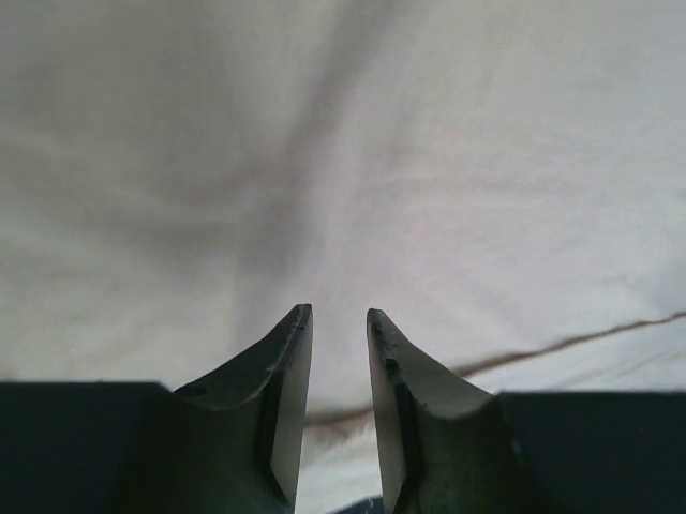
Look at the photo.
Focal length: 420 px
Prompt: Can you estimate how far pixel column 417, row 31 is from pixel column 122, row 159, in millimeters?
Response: about 113 mm

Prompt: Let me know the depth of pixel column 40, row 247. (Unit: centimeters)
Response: about 13.8 cm

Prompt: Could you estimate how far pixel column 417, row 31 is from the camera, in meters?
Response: about 0.153 m

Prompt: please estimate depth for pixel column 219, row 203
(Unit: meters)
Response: about 0.156 m

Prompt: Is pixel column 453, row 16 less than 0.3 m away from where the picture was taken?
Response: yes

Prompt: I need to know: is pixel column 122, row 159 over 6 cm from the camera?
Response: yes

